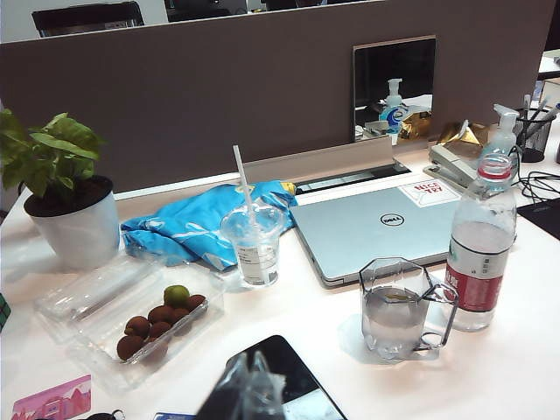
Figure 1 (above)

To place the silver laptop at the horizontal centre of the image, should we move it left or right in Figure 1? left
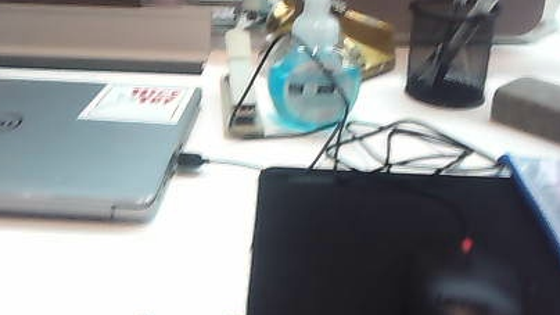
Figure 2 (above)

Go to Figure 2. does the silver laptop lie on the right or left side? left
